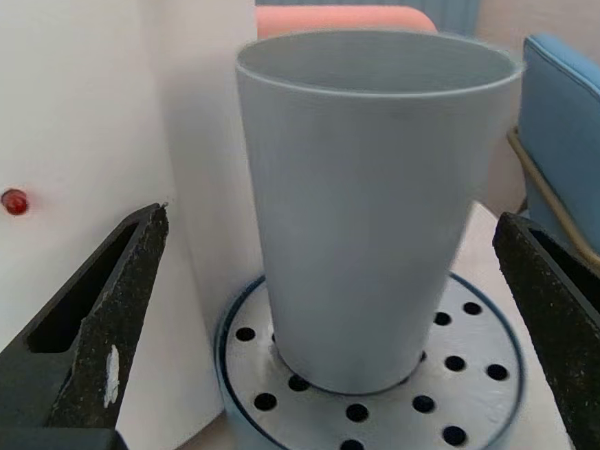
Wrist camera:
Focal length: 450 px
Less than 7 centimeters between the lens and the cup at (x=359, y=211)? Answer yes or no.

No.

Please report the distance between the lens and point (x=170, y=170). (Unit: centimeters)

15.8 centimeters.

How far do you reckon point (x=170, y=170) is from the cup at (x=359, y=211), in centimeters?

7.2 centimeters.

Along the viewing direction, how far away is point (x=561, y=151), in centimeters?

70.0 centimeters.

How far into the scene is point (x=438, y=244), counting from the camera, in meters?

0.138 meters.

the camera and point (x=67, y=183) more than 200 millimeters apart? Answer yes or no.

No.

